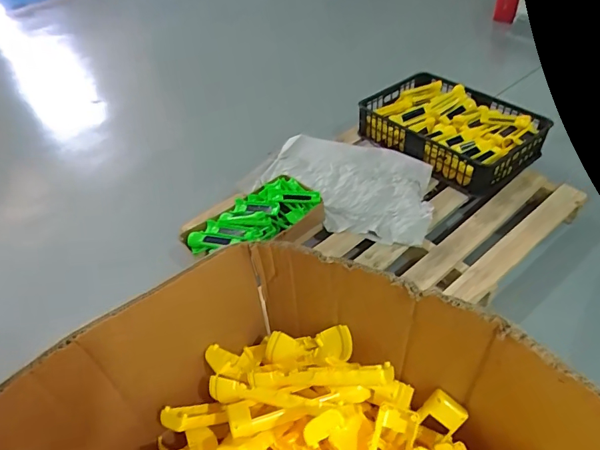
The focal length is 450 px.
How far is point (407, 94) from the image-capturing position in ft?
5.429

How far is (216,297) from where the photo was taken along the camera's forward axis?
511mm

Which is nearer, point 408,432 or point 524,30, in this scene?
point 408,432

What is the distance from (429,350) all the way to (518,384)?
92 mm

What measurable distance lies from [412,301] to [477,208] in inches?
43.93

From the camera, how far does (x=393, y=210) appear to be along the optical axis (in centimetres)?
139.0

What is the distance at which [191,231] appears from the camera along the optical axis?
4.539ft

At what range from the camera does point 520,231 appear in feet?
4.262

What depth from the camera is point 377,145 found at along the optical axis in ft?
5.196

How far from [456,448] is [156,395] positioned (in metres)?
0.347

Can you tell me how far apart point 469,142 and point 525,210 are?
0.903ft

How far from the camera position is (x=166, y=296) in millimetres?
458

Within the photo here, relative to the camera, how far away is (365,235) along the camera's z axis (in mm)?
1350

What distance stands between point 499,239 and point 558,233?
23.1 centimetres

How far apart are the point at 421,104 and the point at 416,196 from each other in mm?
401

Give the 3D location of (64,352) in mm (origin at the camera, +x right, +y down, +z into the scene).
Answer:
(-220, 119, 416)

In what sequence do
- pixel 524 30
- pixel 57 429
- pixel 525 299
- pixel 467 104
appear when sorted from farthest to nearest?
pixel 524 30, pixel 467 104, pixel 525 299, pixel 57 429

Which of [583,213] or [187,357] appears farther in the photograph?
[583,213]

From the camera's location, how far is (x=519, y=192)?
4.605 ft

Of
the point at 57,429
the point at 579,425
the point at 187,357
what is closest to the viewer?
the point at 579,425

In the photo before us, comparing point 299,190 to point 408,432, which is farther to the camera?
point 299,190

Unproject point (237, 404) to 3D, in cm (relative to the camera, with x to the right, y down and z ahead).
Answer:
(-7.1, 20.4, 50.7)

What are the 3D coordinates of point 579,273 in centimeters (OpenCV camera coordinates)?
(80.7, 14.1, 129.0)
